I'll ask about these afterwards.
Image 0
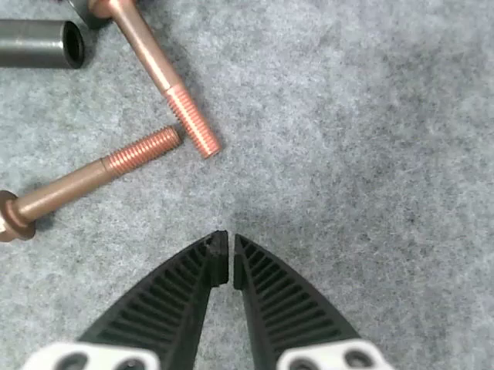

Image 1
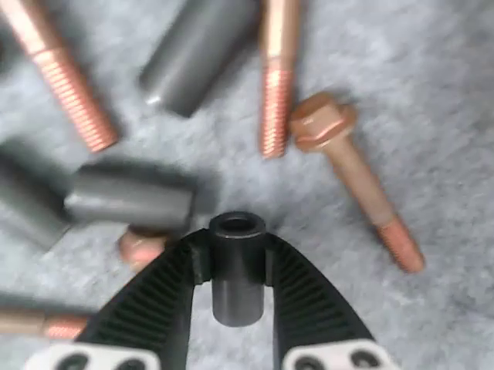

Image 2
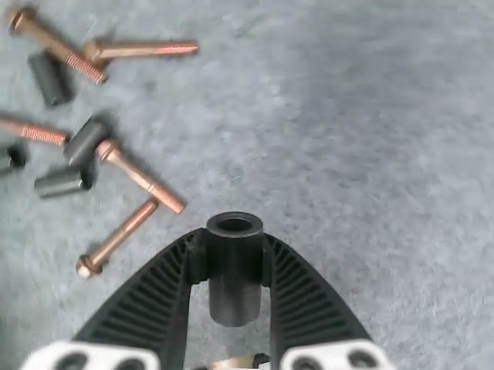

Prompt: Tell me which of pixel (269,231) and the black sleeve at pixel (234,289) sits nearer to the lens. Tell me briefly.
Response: The black sleeve at pixel (234,289) sits closer.

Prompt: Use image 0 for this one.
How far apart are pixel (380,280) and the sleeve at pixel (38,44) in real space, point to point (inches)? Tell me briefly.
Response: 6.3 inches

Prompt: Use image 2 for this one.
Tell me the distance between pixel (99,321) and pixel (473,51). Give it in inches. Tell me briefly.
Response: Approximately 11.5 inches.

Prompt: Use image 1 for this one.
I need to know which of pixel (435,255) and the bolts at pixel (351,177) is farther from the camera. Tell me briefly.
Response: Pixel (435,255) is further away.

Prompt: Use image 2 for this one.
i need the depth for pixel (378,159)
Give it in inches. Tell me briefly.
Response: 10.4 inches or so.

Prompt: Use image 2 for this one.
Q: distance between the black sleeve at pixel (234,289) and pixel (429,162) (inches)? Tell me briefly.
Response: My estimate is 8.1 inches.

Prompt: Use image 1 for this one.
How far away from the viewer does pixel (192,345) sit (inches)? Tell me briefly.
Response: About 5.8 inches from the camera.

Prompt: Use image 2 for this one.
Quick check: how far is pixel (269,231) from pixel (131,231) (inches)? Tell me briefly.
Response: Roughly 4.1 inches in a straight line.

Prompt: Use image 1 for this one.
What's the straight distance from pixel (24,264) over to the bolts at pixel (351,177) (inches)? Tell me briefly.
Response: approx 4.7 inches

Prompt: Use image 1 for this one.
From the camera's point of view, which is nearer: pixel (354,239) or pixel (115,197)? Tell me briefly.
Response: That's pixel (115,197).

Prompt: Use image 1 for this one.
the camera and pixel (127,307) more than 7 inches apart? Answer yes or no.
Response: no

